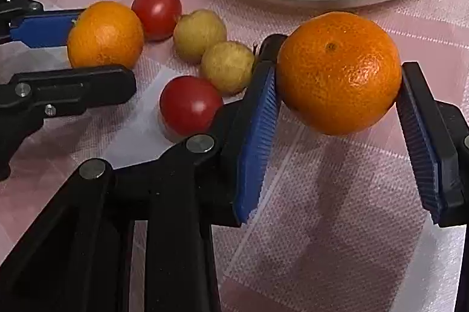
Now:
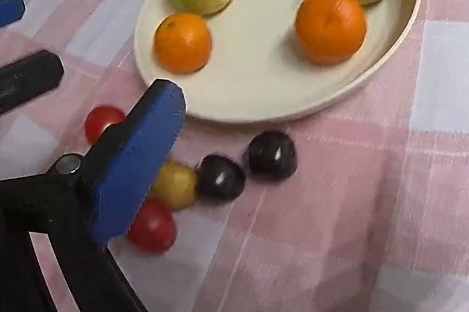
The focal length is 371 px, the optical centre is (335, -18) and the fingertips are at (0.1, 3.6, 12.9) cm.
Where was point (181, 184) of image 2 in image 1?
[238, 64]
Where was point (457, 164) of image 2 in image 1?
out of view
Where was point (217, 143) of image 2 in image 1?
[277, 24]
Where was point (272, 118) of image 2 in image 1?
out of view
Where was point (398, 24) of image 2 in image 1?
out of view
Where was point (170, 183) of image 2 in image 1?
[226, 63]
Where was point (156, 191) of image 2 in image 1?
[208, 72]
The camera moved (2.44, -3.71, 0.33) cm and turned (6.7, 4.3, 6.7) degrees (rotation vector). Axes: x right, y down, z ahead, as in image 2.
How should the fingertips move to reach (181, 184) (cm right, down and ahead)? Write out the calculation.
Match in image 1: (238, 64)
Lens distortion: too large to triangulate
Depth ≈ 14.7 cm
Right of the camera ≈ -7.4 cm
Down from the camera ≈ 9.6 cm
Offset = (right, down, depth) − fingertips = (-7.4, 9.6, 14.7) − (0.1, 3.6, 12.9) = (-7.5, 6.0, 1.8) cm
Would the fingertips close on that exact spot? no
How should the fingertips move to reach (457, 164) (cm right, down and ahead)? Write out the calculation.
Match in image 1: out of view, so can't triangulate
Depth ≈ 15.5 cm
Right of the camera ≈ 5.8 cm
Down from the camera ≈ 8.7 cm
Offset = (right, down, depth) − fingertips = (5.8, 8.7, 15.5) − (0.1, 3.6, 12.9) = (5.7, 5.1, 2.6) cm
Would the fingertips close on that exact spot? no
